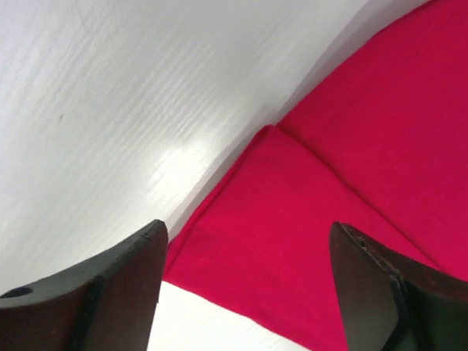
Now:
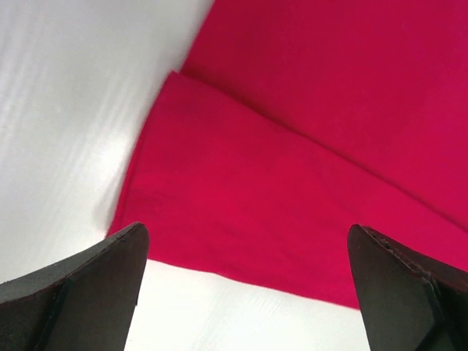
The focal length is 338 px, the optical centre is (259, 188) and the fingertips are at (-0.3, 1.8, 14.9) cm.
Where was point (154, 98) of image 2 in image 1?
[244, 147]
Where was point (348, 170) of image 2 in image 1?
[407, 251]
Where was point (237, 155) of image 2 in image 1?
[305, 214]
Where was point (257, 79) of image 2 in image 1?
[346, 148]
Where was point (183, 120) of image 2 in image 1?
[265, 172]
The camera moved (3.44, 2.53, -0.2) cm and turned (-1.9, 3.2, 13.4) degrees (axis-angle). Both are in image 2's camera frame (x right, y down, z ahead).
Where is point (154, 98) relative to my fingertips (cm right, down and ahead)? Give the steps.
Same point in image 1: (244, 147)
Lens distortion: small
Corrected for the turn = (244, 147) rotated by (1.9, -3.2, -13.4) degrees = (215, 142)
Shift in x = 215 - 154 = 61 px
Pixels from centre = 215 - 259 = -44 px
Depth = (focal length * move right - pixels from centre * move ahead) / shift = (338 * 3.44 - (-44) * (-0.2)) / 61 = (1162.72 - 8.8) / 61 = 1153.92 / 61 = 18.9 cm
Right of the camera = (x - centre x) * depth / focal length = (154 - 259) * 18.9 / 338 = -5.9 cm
Down from the camera = (y - centre y) * depth / focal length = (98 - 188) * 18.9 / 338 = -5.0 cm
From the fingertips = (right, down, depth) - fingertips = (-5.9, -5.0, 18.9) - (-0.3, 1.8, 14.9) = (-5.6, -6.8, 4.0) cm
If I closed now, would that point be between the fingertips? no
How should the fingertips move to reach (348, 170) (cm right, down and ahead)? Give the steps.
Same point in image 1: (407, 251)
Lens distortion: small
Corrected for the turn = (407, 251) rotated by (1.9, -3.2, -13.4) degrees = (394, 205)
Shift in x = 394 - 348 = 46 px
Pixels from centre = 394 - 259 = 135 px
Depth = (focal length * move right - pixels from centre * move ahead) / shift = (338 * 3.44 - 135 * (-0.2)) / 46 = (1162.72 - (-27)) / 46 = 1189.72 / 46 = 25.9 cm
Right of the camera = (x - centre x) * depth / focal length = (348 - 259) * 25.9 / 338 = 6.8 cm
Down from the camera = (y - centre y) * depth / focal length = (170 - 188) * 25.9 / 338 = -1.4 cm
From the fingertips = (right, down, depth) - fingertips = (6.8, -1.4, 25.9) - (-0.3, 1.8, 14.9) = (7.1, -3.2, 11.0) cm
If I closed now, would that point be between the fingertips? no
